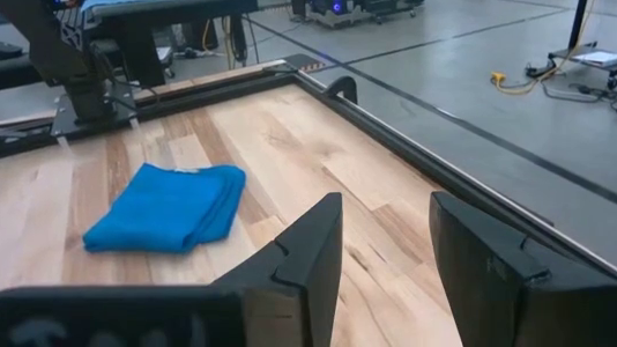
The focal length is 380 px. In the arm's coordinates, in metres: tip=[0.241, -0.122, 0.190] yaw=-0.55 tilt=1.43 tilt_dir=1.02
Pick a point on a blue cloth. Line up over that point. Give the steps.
Blue cloth: pixel (169, 206)
Spot straight below the gripper: below the image
Error right in the image: about -0.223 m
Error up in the image: about 0.258 m
Image right, in the arm's axes = (cos(yaw), sin(yaw)) = (cos(-0.55), sin(-0.55)) = (0.853, -0.523)
Image up, in the arm's axes = (-sin(yaw), cos(yaw)) = (0.523, 0.853)
Move = error right * image right + error up * image up = -0.223 * (0.853, -0.523) + 0.258 * (0.523, 0.853) = (-0.055, 0.337) m
Target = tip + move = (0.241, -0.122) + (-0.055, 0.337) = (0.186, 0.215) m
Distance to move = sqrt((-0.055)^2 + 0.337^2) = 0.341 m
Lined up before moving (within 0.02 m)? 0.341 >= 0.02, so no
